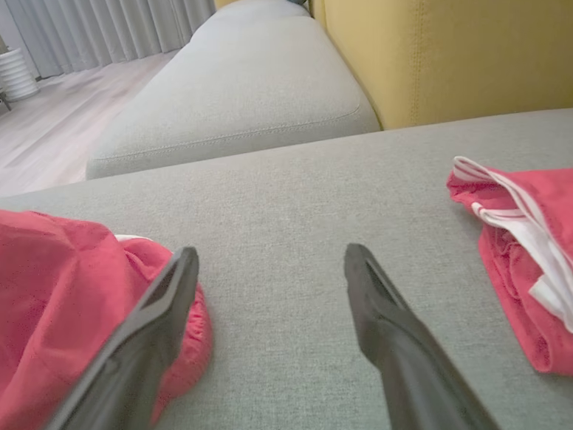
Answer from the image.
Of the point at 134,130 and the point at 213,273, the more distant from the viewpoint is the point at 134,130.
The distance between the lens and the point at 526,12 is 47.6 cm.
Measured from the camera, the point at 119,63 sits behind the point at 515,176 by 325.3 cm.
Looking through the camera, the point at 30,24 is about 337.8 cm away.
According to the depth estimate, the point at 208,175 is 42.1 cm from the camera.
